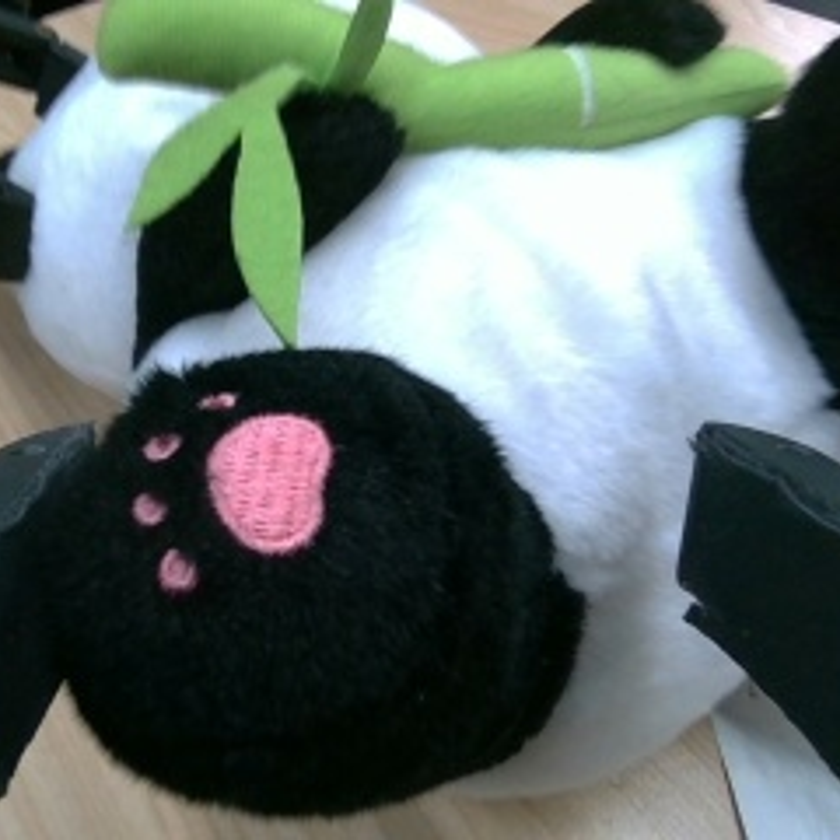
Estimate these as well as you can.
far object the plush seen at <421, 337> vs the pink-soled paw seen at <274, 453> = the plush
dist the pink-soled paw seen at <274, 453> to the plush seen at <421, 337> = 3.8 centimetres
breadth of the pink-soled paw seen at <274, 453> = 1.1 centimetres
